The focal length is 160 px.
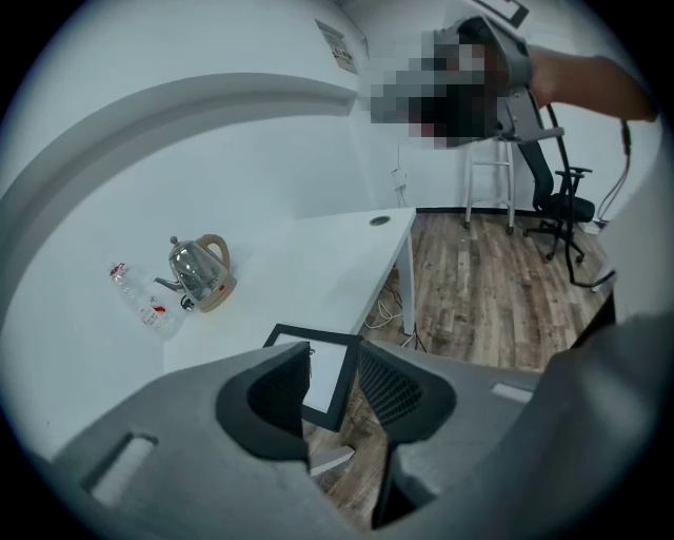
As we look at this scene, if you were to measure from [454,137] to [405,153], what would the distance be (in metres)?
2.096

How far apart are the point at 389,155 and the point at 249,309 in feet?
6.793

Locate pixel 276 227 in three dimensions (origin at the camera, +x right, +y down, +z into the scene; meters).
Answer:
(-0.301, -0.198, 0.729)

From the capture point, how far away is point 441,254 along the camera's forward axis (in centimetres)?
132.9

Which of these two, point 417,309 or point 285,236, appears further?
point 417,309

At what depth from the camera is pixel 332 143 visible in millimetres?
948

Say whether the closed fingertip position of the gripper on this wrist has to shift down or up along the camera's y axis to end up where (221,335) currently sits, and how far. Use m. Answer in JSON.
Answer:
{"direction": "down", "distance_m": 0.099}

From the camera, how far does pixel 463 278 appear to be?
1.042m

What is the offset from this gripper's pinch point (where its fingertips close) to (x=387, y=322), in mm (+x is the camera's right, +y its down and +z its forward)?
(315, 308, 894)

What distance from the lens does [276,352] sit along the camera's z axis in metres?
0.074

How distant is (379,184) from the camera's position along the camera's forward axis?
5.018ft

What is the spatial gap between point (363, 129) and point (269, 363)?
1.816m

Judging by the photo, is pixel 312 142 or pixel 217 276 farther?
pixel 312 142

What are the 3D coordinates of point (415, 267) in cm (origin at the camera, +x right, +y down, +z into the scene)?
(68.1, -0.5, 132.8)

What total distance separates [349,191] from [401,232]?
93.2 centimetres

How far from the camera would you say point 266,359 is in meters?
0.066

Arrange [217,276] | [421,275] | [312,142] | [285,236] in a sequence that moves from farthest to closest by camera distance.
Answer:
[421,275] → [312,142] → [285,236] → [217,276]

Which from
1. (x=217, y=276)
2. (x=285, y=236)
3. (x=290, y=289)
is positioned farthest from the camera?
(x=285, y=236)

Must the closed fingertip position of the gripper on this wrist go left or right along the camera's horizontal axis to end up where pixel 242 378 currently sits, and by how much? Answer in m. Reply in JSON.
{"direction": "left", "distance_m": 0.044}

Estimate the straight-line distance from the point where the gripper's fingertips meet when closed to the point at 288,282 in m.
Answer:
0.294

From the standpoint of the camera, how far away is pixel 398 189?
177.7cm

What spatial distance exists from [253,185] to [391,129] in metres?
1.890

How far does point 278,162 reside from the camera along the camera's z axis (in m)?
0.675

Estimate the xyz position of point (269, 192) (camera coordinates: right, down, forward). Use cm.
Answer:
(-32.4, -35.3, 66.8)

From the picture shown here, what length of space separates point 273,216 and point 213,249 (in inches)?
12.66

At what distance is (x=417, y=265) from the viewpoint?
1.342 metres

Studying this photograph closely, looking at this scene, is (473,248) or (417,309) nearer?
(417,309)
